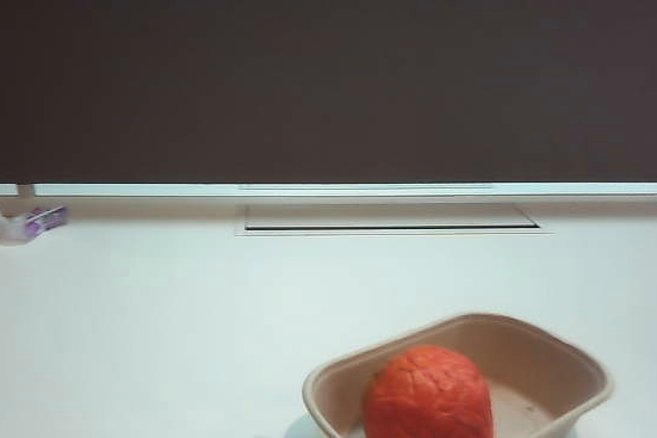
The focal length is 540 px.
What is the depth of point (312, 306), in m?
0.503
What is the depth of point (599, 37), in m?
0.684
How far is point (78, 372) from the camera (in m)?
0.409
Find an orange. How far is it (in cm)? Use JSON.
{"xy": [427, 405], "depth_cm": 27.5}
